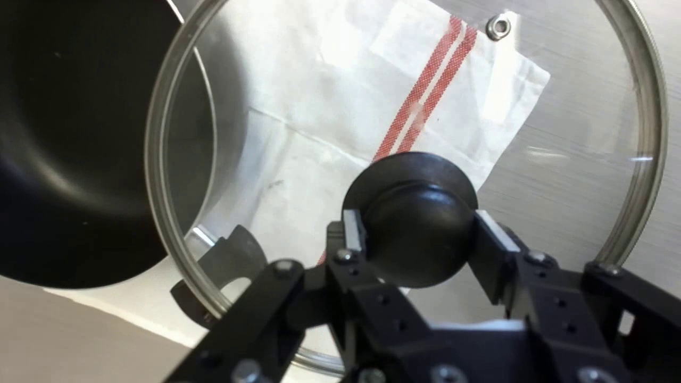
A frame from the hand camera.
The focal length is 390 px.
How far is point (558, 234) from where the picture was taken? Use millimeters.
360 mm
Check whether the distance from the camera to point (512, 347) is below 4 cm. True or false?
false
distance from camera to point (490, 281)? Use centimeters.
14.0 cm
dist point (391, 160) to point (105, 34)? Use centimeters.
29.7 cm
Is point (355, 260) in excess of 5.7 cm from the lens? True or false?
true
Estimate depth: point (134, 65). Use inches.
13.1 in
